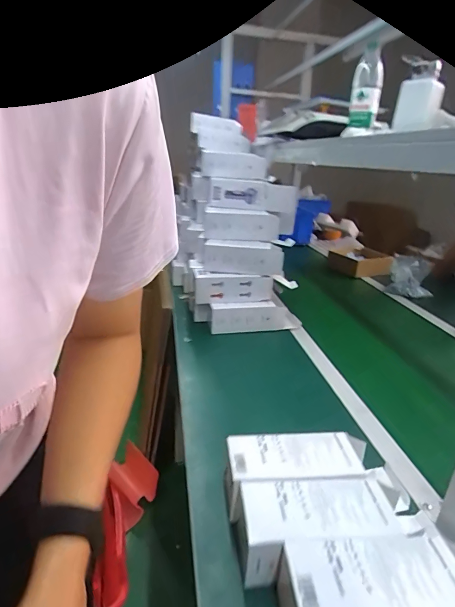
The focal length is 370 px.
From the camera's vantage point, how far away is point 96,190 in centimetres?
21.2

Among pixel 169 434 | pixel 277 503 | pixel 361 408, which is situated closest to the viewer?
pixel 277 503

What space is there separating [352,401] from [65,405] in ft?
1.77

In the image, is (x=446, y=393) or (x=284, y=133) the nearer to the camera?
(x=446, y=393)

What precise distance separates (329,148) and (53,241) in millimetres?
977

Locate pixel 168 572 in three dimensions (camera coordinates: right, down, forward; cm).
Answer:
(-18.7, 84.6, 115.4)

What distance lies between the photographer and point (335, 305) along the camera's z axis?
1197mm

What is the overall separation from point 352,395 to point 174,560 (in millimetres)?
878

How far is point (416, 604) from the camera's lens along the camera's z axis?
0.31m

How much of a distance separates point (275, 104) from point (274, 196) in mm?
996

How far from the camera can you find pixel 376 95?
799mm

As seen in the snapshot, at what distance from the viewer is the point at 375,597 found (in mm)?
318

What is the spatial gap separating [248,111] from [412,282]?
112.8cm

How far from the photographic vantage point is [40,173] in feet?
0.62

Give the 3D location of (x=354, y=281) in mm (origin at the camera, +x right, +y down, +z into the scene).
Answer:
(480, -83, 1389)

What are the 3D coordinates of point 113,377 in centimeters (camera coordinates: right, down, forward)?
(-11.2, 7.2, 35.9)

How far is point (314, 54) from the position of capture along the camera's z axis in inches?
63.45

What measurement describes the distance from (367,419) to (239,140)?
996mm

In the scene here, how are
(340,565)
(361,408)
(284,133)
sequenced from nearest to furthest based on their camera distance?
(340,565) < (361,408) < (284,133)

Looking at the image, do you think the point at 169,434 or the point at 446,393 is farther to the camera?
the point at 169,434

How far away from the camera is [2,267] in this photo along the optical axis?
0.610 ft

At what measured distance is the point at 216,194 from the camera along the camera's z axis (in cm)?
96.5

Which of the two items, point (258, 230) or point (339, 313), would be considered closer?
point (258, 230)
